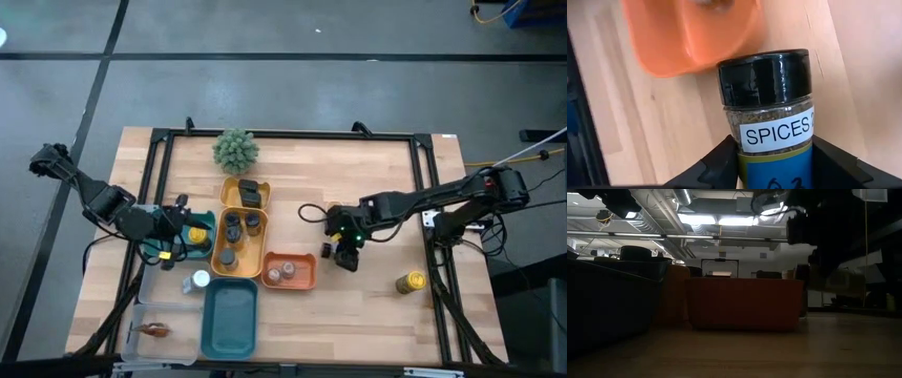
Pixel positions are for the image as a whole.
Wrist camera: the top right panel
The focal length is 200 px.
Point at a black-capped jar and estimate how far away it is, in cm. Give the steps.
Pixel: (769, 116)
Edge pixels: (735, 140), (812, 133)
Apparent size = √((812 - 735)² + (140 - 133)²) = 77 px
Physical size ≈ 3.4 cm
Depth = focal length × physical size / apparent size = 200 × 3.4 / 77 = 8.8 cm
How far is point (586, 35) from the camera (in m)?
0.287
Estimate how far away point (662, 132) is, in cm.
25.0
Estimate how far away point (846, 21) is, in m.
0.164
